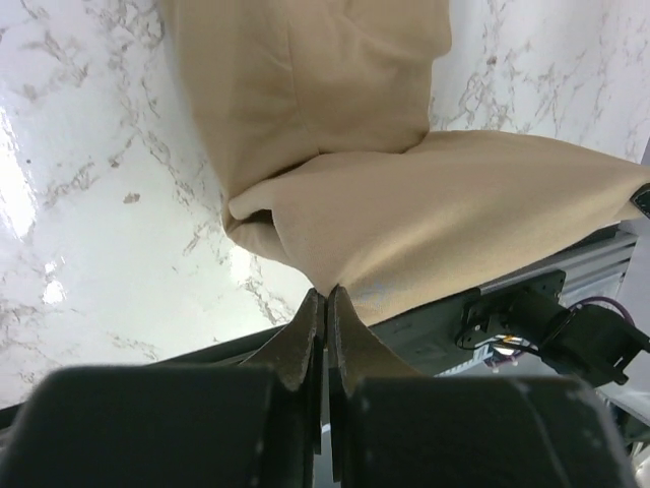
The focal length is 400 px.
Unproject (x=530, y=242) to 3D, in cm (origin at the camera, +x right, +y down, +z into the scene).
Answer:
(9.8, -0.2, 19.4)

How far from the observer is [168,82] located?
9.93 inches

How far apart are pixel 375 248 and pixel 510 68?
0.334 meters

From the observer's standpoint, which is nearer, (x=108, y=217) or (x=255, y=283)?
(x=108, y=217)

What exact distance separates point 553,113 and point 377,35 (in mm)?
267

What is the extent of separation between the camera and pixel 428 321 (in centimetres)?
47.3

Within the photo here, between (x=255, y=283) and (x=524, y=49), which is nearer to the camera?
(x=255, y=283)

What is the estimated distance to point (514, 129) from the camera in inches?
16.81

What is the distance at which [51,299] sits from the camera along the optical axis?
0.267m

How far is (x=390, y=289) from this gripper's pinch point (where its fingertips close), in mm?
29

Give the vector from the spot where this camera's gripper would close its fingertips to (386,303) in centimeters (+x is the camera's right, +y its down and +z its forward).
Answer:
(2.4, 0.5, 1.2)

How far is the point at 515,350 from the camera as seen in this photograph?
22.83 inches

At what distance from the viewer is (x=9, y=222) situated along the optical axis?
239mm

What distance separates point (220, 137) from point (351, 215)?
138 millimetres

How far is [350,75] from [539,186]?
159 mm

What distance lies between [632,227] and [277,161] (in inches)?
26.89

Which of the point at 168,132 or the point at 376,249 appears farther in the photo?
the point at 168,132

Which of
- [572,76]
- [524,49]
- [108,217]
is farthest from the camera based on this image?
[572,76]

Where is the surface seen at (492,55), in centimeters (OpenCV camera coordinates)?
(15.2, -17.9, 37.2)

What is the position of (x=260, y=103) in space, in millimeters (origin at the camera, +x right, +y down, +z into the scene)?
(-46, -94, 261)

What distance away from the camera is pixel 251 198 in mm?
245

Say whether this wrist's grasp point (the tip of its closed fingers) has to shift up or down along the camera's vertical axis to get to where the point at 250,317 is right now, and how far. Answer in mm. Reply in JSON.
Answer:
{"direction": "down", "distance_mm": 45}

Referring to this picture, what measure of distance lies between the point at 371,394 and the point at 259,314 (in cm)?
33.2

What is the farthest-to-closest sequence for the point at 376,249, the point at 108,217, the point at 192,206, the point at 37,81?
the point at 192,206
the point at 108,217
the point at 37,81
the point at 376,249

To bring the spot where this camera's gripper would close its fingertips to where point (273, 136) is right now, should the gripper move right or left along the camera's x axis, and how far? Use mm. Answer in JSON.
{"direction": "left", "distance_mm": 38}

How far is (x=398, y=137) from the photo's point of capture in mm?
331

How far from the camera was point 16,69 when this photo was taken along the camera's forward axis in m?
0.215
